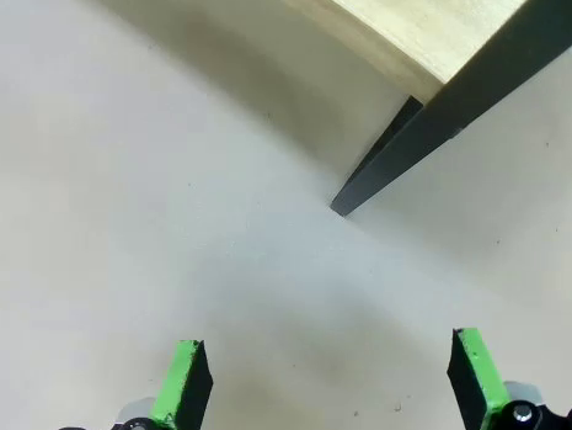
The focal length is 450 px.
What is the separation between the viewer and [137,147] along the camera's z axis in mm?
254

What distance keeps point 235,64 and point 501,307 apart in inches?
9.01

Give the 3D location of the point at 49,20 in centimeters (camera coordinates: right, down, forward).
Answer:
(-16.9, -13.8, 26.3)

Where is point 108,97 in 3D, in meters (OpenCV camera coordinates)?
(-0.112, -0.073, 0.258)

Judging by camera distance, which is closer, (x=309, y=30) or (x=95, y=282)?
(x=95, y=282)

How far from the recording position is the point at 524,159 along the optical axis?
27.2 centimetres

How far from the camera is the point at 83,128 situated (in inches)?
9.98

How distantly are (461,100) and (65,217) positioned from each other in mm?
230

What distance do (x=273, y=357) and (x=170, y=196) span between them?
11.0 centimetres

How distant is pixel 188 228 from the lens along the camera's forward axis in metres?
0.250

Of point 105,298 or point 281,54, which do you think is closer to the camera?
point 105,298

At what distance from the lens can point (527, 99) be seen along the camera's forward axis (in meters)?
0.280

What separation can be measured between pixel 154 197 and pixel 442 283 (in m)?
0.180

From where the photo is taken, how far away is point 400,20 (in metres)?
0.102

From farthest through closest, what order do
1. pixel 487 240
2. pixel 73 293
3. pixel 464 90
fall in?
pixel 487 240 > pixel 73 293 > pixel 464 90

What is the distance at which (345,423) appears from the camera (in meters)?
0.240

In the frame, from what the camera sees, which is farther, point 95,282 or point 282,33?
point 282,33

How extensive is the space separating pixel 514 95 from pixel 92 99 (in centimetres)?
28.7

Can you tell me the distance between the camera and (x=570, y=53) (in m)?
0.291

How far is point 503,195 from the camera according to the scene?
0.876 ft

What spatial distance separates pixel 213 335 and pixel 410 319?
0.116 metres

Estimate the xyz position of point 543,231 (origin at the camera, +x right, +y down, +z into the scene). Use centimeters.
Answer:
(17.4, 1.0, 26.6)

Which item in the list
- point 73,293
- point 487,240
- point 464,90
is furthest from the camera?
point 487,240
